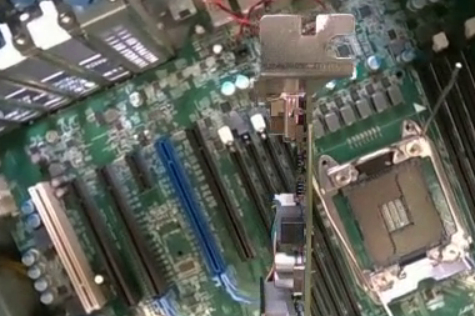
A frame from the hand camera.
From the look of it, the CPU socket at (389, 202) is 12.0 inches from the camera.
From the image, the width of the CPU socket at (389, 202) is estimated at 2.9 inches.
